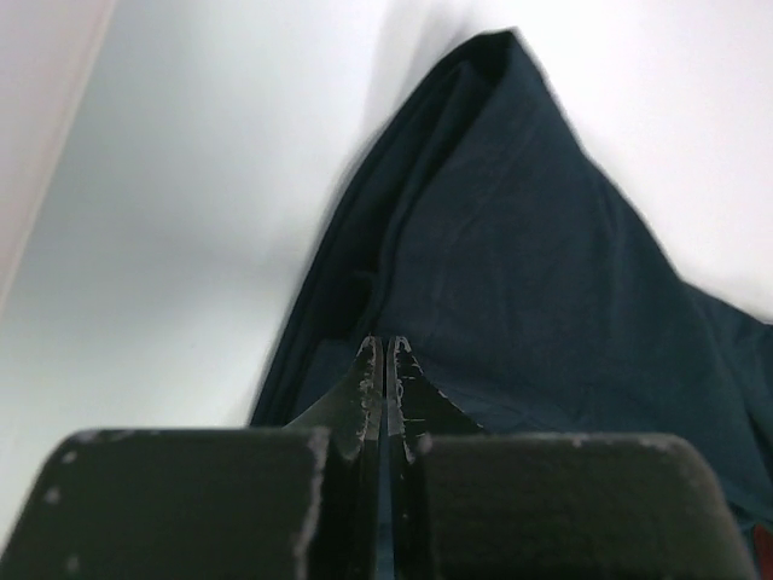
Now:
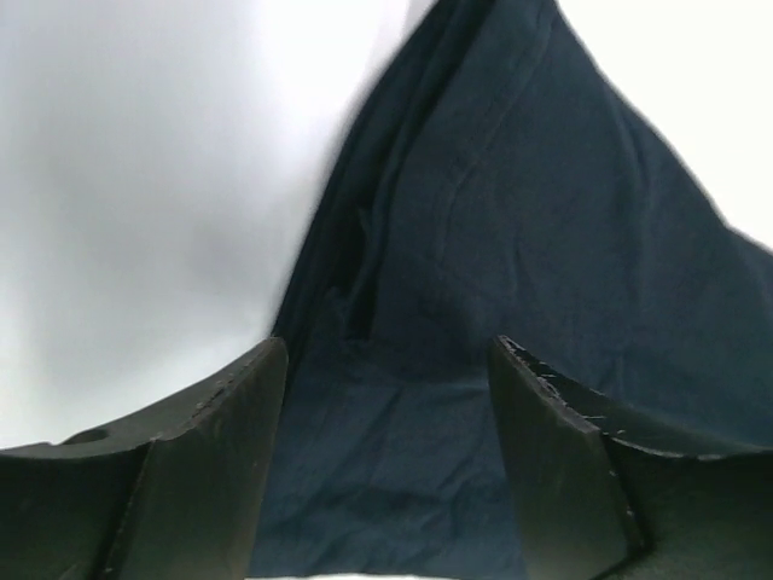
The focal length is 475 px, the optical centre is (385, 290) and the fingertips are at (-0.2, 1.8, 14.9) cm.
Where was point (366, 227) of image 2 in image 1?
[371, 277]
